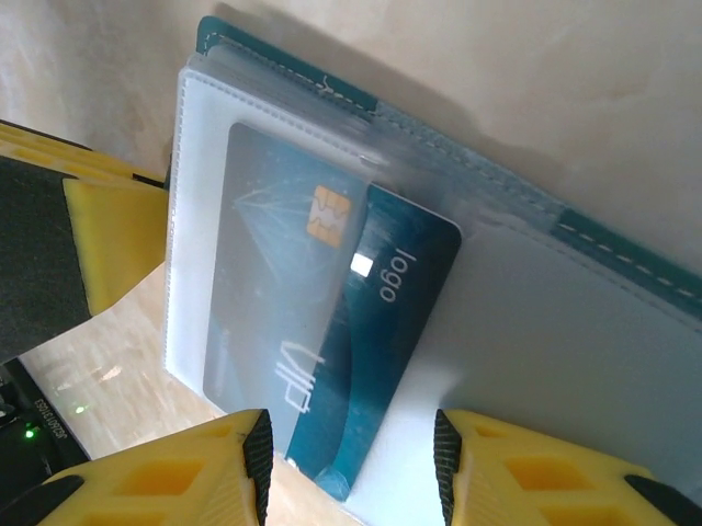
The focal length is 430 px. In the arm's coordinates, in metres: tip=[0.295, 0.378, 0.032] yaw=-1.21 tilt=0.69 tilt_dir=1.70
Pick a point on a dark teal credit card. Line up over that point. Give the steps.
Dark teal credit card: pixel (408, 246)
Going straight down, the gripper lands at: (373, 414)
Offset right in the picture: about 0.008 m
Offset up in the picture: about 0.042 m
Picture right, in the arm's axes = (cos(yaw), sin(yaw)) = (cos(-1.21), sin(-1.21)) = (0.353, -0.936)
Picture up, in the arm's axes = (-sin(yaw), cos(yaw)) = (0.936, 0.353)
Move = offset right * picture right + offset up * picture up = 0.008 * (0.353, -0.936) + 0.042 * (0.936, 0.353) = (0.042, 0.007) m
New position = tip + move = (0.295, 0.378) + (0.042, 0.007) = (0.337, 0.385) m
Length of the move = sqrt(0.042^2 + 0.007^2) = 0.043 m
Lined up to begin with (within 0.02 m)? 0.043 >= 0.02, so no
